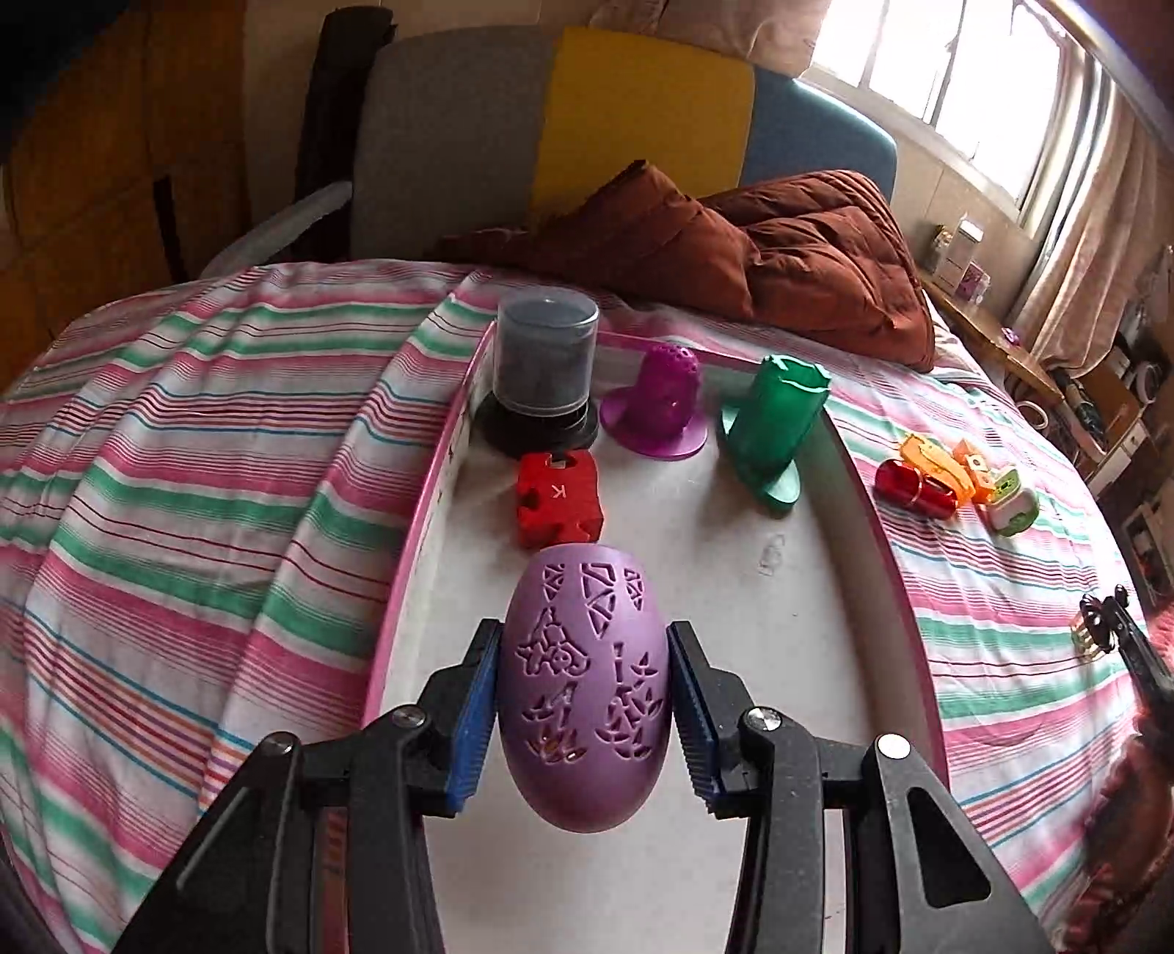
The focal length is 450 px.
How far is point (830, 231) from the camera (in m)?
0.394
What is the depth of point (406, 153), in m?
0.609
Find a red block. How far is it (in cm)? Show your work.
Position in the image: (558, 507)
Edges: (513, 504), (598, 493)
Size in pixels = sqrt((598 - 513)**2 + (504 - 493)**2) = 86 px
Real size ~ 3.3 cm
Depth = focal length * real size / size in pixels = 450 * 3.3 / 86 = 17.3 cm
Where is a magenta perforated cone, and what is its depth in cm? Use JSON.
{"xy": [661, 404], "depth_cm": 20.8}
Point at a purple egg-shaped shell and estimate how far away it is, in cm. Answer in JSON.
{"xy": [585, 687], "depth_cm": 8.9}
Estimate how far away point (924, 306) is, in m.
0.384
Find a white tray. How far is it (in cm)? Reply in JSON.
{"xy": [844, 588], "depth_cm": 18.2}
